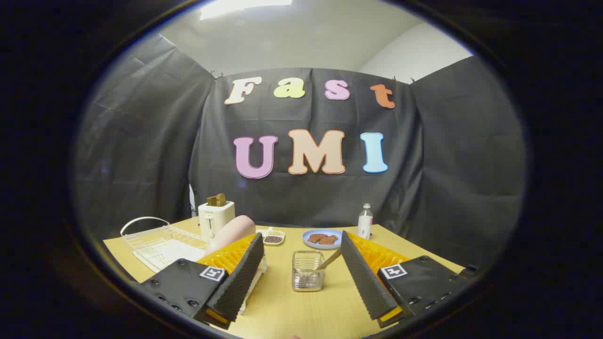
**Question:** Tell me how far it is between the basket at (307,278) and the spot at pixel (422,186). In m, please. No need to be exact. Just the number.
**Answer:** 1.15

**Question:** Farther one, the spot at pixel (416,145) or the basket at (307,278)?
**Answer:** spot at pixel (416,145)

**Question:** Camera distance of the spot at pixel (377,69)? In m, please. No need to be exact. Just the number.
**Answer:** 1.30

